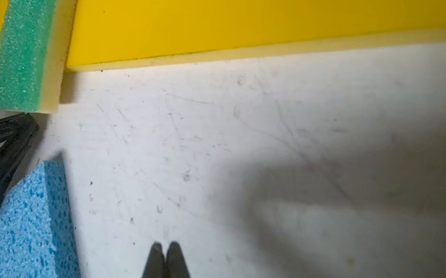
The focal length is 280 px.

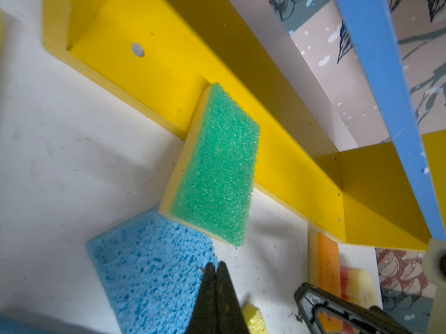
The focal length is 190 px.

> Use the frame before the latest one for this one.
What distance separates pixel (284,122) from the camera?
4.7 inches
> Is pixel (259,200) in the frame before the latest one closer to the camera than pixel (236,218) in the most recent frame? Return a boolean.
true
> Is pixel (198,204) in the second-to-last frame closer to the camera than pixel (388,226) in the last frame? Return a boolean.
true
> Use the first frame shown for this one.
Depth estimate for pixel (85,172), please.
6.7 inches
